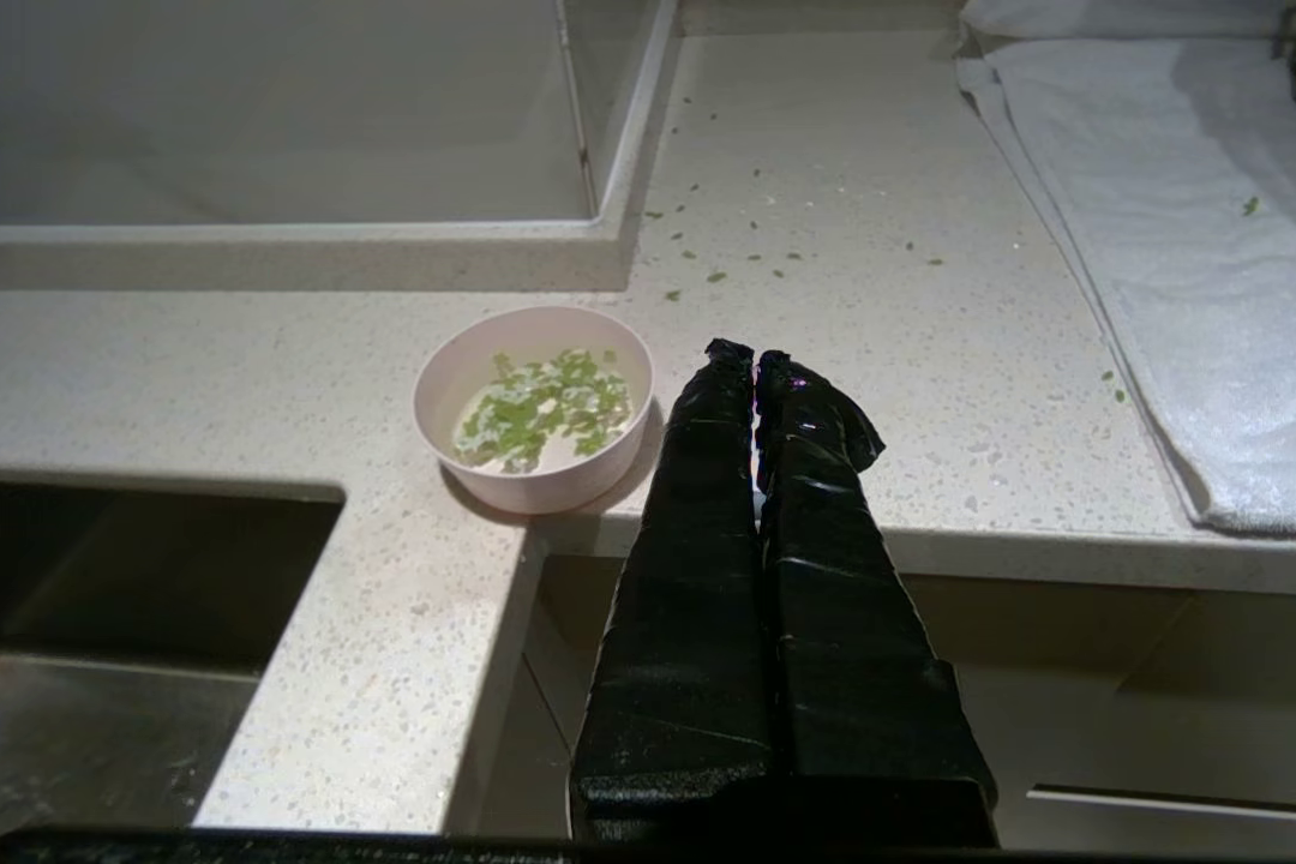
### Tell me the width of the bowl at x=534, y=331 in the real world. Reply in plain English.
About 11.5 centimetres, judging by the image.

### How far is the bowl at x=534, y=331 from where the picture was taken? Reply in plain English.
Close to 42.7 centimetres.

